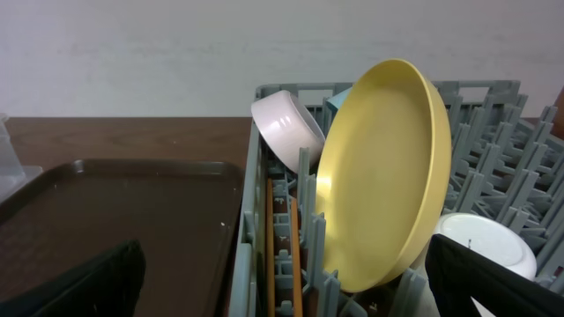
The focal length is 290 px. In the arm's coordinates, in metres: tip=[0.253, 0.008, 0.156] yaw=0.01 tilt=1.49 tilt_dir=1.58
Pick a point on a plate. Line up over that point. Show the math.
Plate: at (379, 176)
Where the gripper would land: below the image
Error right in the image ≈ 0.085 m
Error up in the image ≈ 0.149 m
Image right, in the arm's axes = (cos(yaw), sin(yaw)) = (cos(0.01), sin(0.01)) = (1.000, 0.010)
Image up, in the arm's axes = (-sin(yaw), cos(yaw)) = (-0.010, 1.000)
Move = error right × image right + error up × image up = 0.085 × (1.000, 0.010) + 0.149 × (-0.010, 1.000) = (0.084, 0.150) m
Target = tip + move = (0.253, 0.008) + (0.084, 0.150) = (0.337, 0.158) m
Length of the move = √(0.084² + 0.150²) = 0.172 m
Lined up already (within 0.02 m)? 0.172 ≥ 0.02, so no
